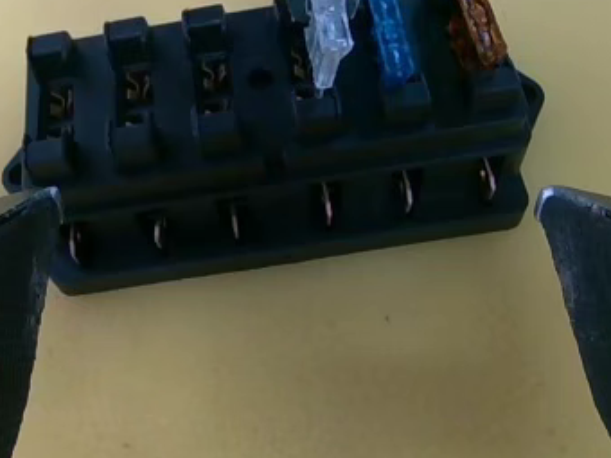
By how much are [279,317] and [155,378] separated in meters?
0.026

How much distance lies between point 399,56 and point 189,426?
0.075m

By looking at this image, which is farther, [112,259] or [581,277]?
[112,259]

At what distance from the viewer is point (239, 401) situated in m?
0.132

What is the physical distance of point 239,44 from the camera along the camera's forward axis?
13.1cm

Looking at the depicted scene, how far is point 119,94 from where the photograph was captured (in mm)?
128

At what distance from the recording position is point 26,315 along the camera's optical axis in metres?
0.086

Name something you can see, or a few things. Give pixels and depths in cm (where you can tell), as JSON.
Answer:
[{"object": "blue fuse", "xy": [390, 31], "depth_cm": 12.4}, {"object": "clear grey fuse", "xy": [329, 38]}, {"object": "brown fuse", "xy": [471, 24], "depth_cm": 12.5}]

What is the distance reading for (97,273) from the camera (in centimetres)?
12.8

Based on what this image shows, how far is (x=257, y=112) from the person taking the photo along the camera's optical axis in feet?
0.409

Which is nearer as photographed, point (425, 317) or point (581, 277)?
point (581, 277)

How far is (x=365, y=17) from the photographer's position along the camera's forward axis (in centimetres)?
13.1

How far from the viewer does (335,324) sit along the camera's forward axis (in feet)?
0.451

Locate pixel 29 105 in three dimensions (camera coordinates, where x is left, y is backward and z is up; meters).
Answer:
(0.052, -0.129, 0.023)

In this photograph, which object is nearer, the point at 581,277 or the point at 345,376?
the point at 581,277

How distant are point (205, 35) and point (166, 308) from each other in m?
0.054

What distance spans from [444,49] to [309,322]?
5.7cm

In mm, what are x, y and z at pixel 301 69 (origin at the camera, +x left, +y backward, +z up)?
(1, -126, 29)
